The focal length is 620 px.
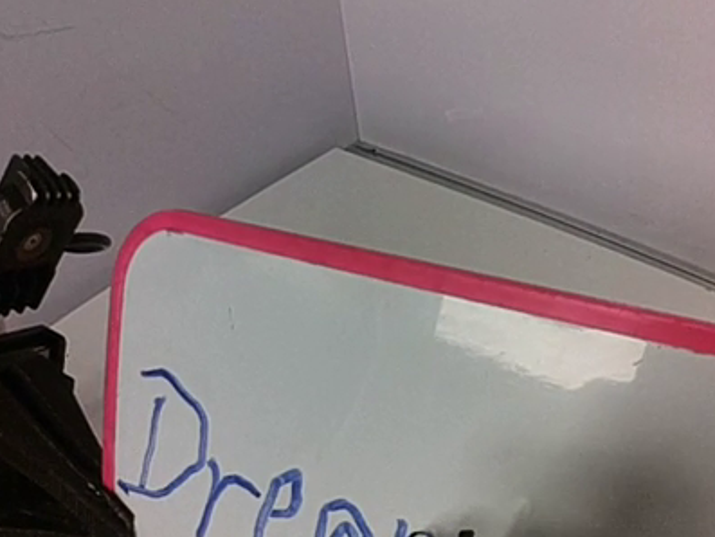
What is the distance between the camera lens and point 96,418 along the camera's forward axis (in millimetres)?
472

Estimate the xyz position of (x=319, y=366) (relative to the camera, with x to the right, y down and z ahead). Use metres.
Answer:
(-0.009, 0.024, 0.149)

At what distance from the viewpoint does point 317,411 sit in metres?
0.150

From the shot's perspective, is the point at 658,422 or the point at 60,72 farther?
the point at 60,72

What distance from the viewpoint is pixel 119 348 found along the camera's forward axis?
0.185m

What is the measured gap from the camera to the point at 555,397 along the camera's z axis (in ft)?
0.402

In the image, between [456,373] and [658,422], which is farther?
[456,373]

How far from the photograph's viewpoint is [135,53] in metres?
0.554

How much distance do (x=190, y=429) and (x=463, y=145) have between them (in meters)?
0.562

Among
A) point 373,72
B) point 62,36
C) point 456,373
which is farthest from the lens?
point 373,72

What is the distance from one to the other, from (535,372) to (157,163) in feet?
1.865

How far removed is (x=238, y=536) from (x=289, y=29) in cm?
60.8

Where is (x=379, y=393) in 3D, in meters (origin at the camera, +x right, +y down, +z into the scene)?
(0.005, 0.029, 0.142)

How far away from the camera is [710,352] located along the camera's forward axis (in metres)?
0.108

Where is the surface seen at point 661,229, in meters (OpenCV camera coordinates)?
(0.287, -0.036, 0.537)

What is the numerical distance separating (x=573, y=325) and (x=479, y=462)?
3.7 centimetres

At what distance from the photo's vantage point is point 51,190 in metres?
0.188

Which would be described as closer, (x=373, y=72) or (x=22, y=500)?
(x=22, y=500)

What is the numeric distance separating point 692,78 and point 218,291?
440mm

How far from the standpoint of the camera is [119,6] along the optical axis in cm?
52.3

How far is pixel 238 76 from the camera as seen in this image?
25.42 inches

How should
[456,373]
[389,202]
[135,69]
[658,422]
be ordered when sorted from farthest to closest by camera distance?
[389,202] → [135,69] → [456,373] → [658,422]
